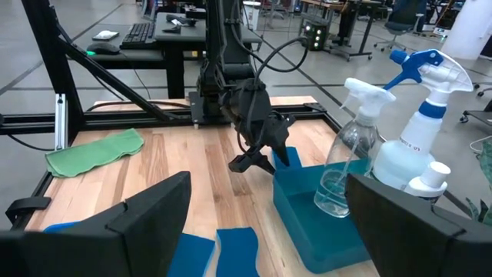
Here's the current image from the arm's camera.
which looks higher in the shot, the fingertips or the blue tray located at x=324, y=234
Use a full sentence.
In the shot, the fingertips appear higher than the blue tray located at x=324, y=234.
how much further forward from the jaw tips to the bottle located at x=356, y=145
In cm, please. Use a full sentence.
Only counting the approach direction, the bottle located at x=356, y=145 is forward of the fingertip plane by 29.0 cm.
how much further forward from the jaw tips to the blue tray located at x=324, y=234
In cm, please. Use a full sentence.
Only counting the approach direction, the blue tray located at x=324, y=234 is forward of the fingertip plane by 27.3 cm.
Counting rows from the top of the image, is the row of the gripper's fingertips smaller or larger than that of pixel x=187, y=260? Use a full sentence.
The row number is smaller for the gripper's fingertips.
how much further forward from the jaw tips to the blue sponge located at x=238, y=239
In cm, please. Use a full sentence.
Only counting the approach direction, the blue sponge located at x=238, y=239 is forward of the fingertip plane by 24.2 cm.
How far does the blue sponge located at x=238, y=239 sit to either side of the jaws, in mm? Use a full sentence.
In the left-right direction, the blue sponge located at x=238, y=239 is displaced from the claw by 24 mm left.
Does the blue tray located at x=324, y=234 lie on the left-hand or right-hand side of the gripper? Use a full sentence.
In the photo, the blue tray located at x=324, y=234 is found to the right of the gripper.
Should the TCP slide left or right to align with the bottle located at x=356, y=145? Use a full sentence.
Relative to my fingers, the bottle located at x=356, y=145 is on my right.
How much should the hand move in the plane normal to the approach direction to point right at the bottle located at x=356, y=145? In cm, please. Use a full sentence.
Aligning the claw with the bottle located at x=356, y=145 in the end effector's frame takes 17.2 cm right and 10.1 cm down.
